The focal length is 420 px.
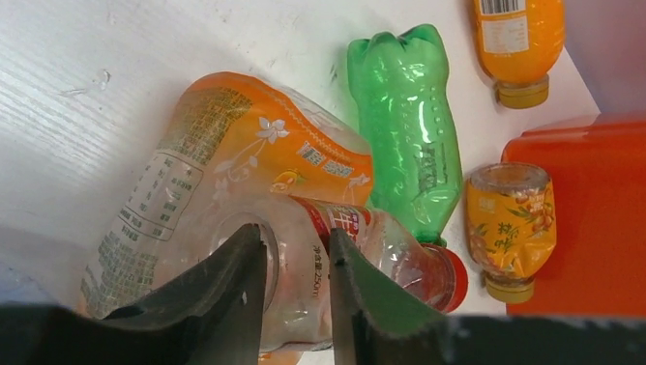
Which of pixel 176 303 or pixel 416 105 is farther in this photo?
pixel 416 105

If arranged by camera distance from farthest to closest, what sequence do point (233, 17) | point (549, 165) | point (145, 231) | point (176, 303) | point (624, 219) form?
point (549, 165) → point (624, 219) → point (233, 17) → point (145, 231) → point (176, 303)

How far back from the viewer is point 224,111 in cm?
15.0

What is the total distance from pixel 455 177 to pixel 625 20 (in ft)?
1.045

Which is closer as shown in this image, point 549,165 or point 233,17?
point 233,17

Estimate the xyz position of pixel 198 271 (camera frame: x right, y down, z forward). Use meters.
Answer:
(-0.029, 0.021, 0.096)

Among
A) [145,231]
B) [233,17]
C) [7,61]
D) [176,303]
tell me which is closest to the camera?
[176,303]

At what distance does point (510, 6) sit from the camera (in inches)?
12.48

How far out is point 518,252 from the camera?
350 mm

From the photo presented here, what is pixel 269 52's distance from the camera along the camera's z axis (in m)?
0.239

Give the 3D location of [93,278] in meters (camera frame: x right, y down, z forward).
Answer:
(-0.080, 0.033, 0.142)

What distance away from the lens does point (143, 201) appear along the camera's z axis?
5.48 inches

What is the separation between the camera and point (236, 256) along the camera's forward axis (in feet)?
0.354

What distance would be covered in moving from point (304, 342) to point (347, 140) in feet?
0.300

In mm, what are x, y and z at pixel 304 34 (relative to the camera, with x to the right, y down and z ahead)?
(-12, -90, 253)

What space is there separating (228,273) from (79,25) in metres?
0.150

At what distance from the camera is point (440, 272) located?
0.203 m

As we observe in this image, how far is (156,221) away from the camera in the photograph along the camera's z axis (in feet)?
0.447

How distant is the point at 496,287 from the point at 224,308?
13.77 inches

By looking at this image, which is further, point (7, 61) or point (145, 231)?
point (7, 61)

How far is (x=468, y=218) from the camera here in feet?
1.182

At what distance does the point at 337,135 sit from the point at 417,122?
7.3cm

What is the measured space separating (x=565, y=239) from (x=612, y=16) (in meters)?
0.242
